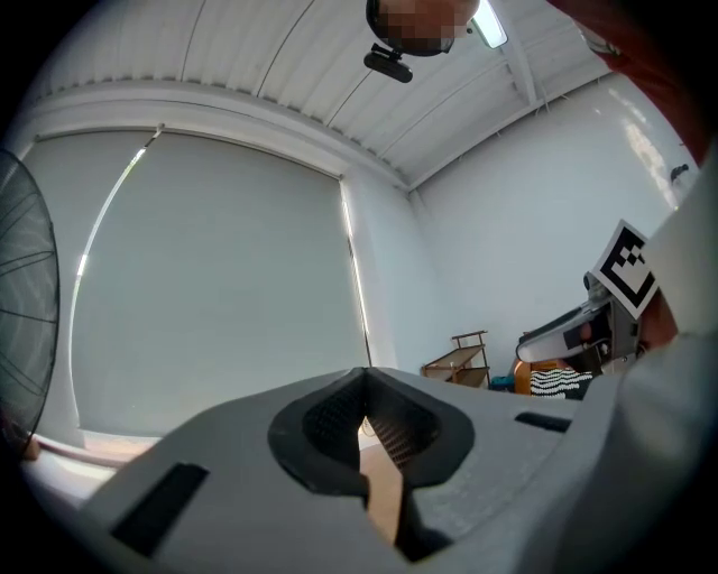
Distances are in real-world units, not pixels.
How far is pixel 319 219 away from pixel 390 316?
3.063ft

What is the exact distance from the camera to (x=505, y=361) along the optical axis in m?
1.26

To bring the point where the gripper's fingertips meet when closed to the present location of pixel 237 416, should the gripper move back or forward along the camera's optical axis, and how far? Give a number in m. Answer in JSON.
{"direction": "back", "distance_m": 0.056}

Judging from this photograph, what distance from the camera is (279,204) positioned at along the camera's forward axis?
1.08 meters

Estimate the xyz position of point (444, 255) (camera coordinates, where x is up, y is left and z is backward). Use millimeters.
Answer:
(345, -990, -1828)

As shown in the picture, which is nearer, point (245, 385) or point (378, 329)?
point (245, 385)

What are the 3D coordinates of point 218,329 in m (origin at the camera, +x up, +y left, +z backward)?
(-0.210, 0.666, -0.642)

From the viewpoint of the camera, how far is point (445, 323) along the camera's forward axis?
1.65 metres

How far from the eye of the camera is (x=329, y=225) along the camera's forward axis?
1.33m

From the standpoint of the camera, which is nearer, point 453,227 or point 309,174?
point 309,174

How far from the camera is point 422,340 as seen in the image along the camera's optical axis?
4.211 feet

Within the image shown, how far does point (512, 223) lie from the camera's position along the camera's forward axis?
4.279 feet

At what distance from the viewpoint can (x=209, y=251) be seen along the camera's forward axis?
2.306 ft

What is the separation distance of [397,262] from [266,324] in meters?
1.08

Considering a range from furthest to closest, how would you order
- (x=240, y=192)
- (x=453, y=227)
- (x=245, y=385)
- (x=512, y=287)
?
(x=453, y=227)
(x=512, y=287)
(x=240, y=192)
(x=245, y=385)

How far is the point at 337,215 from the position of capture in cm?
142.7

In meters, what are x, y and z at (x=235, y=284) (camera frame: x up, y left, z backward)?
(0.002, 0.645, -0.756)

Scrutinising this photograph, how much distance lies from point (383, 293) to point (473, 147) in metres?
2.25

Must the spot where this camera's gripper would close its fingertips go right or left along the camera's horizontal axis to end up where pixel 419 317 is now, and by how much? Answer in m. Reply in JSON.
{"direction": "right", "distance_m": 0.488}

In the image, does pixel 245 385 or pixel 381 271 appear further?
pixel 381 271

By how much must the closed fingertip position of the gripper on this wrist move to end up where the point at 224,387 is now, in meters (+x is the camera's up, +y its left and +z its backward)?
(-0.416, 0.621, -0.463)

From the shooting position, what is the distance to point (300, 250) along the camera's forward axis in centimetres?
108.0

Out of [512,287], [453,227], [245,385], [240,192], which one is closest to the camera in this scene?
[245,385]

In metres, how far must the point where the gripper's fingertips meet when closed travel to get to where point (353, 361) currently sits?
1.07

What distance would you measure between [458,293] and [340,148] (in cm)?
195.5

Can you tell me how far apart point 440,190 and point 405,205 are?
0.52 m

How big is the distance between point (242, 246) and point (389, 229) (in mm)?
1205
